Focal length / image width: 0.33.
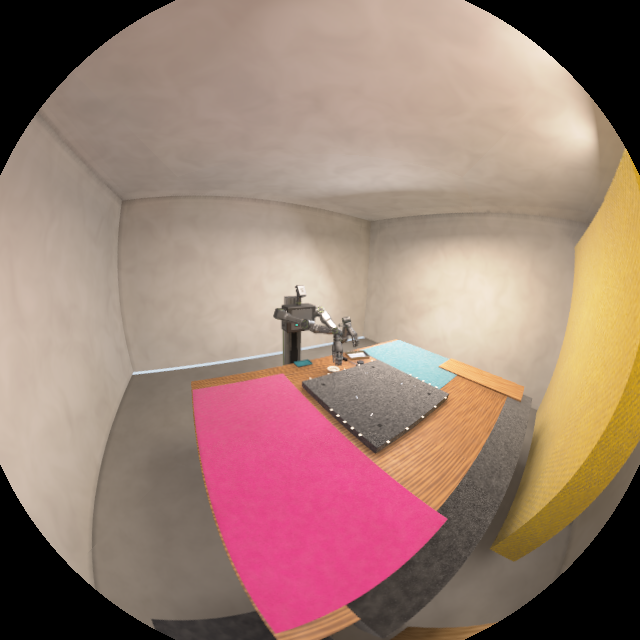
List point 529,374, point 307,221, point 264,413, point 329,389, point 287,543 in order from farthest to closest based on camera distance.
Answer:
point 307,221 > point 529,374 > point 329,389 > point 264,413 > point 287,543

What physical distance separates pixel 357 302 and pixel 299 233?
2.065 meters

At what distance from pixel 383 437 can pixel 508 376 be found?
2.894 m

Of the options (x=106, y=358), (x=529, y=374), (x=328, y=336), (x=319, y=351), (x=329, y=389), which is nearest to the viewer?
(x=329, y=389)

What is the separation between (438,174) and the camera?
1675 millimetres

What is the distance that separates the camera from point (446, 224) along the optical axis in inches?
116.79

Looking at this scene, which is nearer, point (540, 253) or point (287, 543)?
point (287, 543)

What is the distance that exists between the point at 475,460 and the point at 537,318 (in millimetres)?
2614

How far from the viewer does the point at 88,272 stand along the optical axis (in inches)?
49.49

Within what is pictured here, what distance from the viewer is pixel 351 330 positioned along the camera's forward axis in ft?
6.953

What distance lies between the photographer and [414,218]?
350.0cm

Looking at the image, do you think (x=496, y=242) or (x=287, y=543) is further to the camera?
(x=496, y=242)

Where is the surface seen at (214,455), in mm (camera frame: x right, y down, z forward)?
(-529, 680, 818)

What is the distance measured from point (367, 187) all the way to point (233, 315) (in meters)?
2.885

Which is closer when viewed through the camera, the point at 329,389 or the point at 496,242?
the point at 329,389

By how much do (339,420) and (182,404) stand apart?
2.101 meters

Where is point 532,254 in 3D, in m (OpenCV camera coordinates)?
(3.013, -0.929, 1.804)

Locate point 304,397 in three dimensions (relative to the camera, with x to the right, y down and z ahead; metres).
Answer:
(-0.109, 0.546, 1.422)

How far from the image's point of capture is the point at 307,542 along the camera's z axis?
1.485ft

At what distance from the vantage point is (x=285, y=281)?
3744mm

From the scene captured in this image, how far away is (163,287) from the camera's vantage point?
8.592 ft

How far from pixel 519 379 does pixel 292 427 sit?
335.4cm

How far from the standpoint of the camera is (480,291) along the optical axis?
2653 mm
